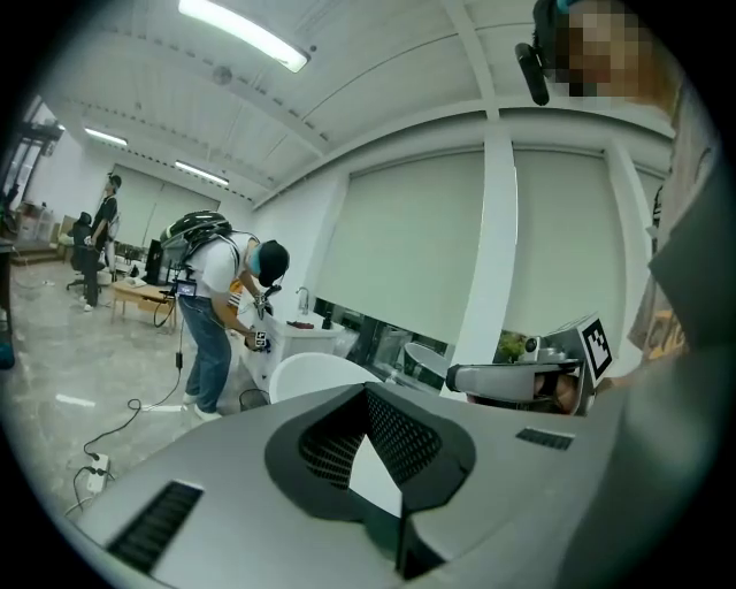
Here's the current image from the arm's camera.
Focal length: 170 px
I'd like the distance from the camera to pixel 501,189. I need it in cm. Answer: about 84.6 cm
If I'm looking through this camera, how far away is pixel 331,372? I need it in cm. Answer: about 105.2 cm
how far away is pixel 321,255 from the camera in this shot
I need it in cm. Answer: about 193.8 cm
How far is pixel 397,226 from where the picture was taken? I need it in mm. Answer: about 1461 mm
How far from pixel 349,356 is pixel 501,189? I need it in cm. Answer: about 179.4 cm
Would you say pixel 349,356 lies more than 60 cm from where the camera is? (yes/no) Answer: yes
